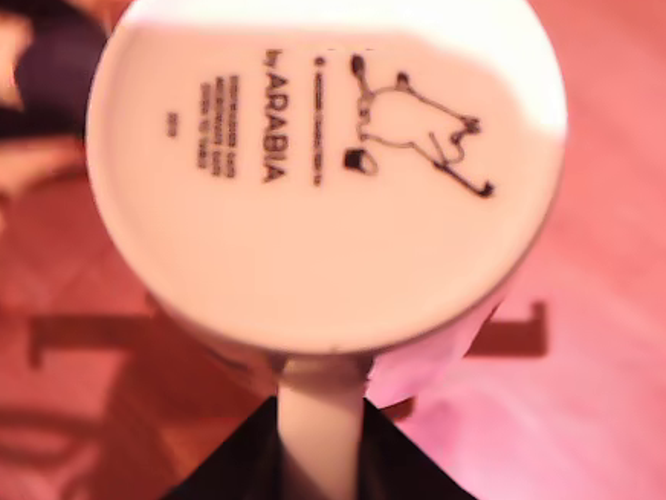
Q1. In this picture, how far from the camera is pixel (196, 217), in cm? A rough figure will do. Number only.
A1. 9

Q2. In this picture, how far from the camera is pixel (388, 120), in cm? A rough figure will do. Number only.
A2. 10

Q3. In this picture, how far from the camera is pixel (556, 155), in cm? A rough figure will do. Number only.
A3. 10

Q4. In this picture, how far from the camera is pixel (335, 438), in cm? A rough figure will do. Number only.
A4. 11

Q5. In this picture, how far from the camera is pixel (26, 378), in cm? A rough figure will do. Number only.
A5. 27

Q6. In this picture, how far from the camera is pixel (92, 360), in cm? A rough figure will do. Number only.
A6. 27

